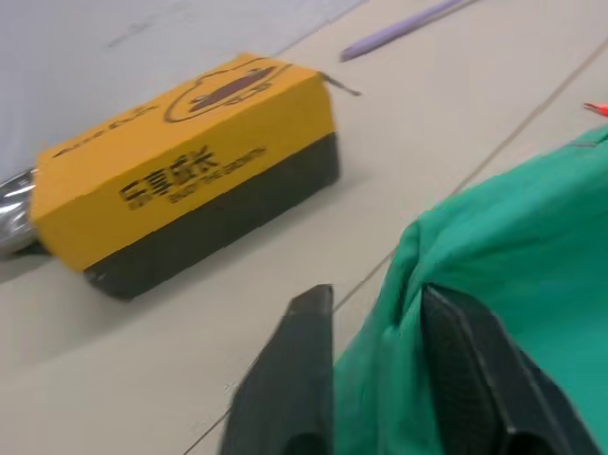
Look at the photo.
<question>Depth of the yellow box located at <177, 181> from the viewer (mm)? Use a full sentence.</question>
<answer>The distance from the camera to the yellow box located at <177, 181> is 275 mm.</answer>
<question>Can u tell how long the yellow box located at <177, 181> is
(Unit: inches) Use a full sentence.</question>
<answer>The object referred to as the yellow box located at <177, 181> is roughly 8.0 in long.</answer>
